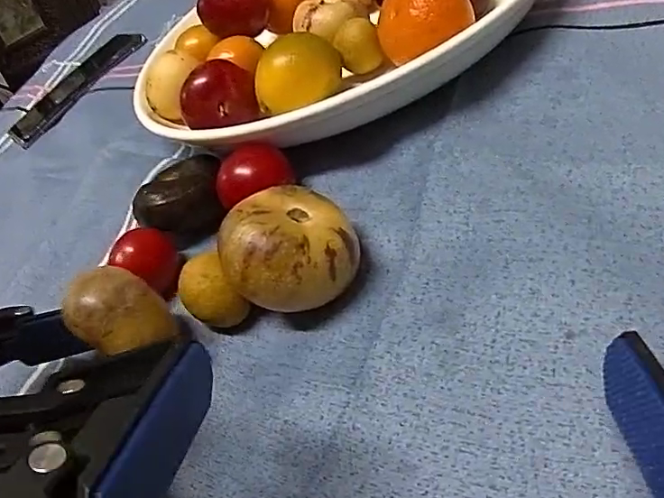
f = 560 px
Q1. in this photo, which way does the orange seen at [426, 8] have to slide to end up at the yellow fruit seen at [205, 289]: right or left?
A1. left

Q2. The yellow fruit seen at [205, 289] stays where it is. Does the orange seen at [426, 8] need to move up or down in the image to get there?
A2. down

Q3. in this photo, which way does the streaked yellow-green fruit seen at [285, 244] have to slide to end up at the orange seen at [426, 8]: right or left?
A3. right

